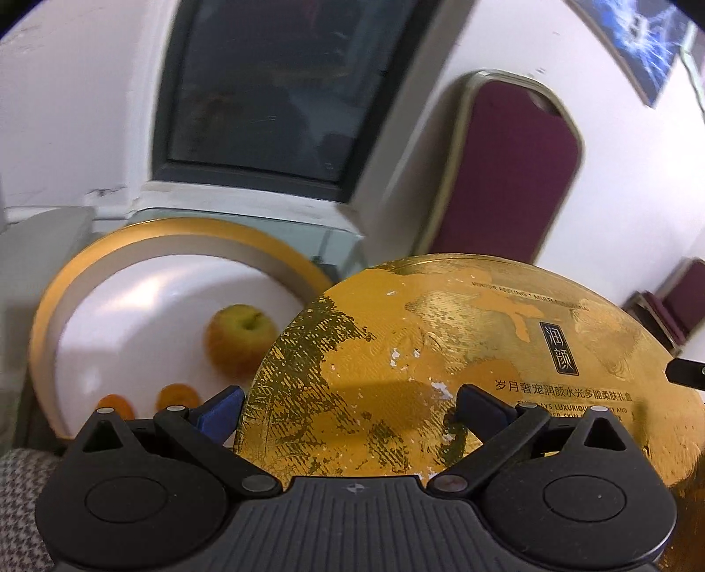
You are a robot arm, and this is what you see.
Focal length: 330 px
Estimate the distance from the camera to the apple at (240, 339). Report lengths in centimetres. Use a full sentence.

The depth of the apple at (240, 339) is 27.7cm.

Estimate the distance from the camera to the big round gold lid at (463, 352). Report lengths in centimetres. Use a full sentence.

The depth of the big round gold lid at (463, 352) is 16.5cm.

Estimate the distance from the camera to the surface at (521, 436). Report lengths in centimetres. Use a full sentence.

The depth of the surface at (521, 436) is 7.7cm.

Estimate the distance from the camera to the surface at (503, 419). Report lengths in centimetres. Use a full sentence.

The depth of the surface at (503, 419) is 10.1cm.

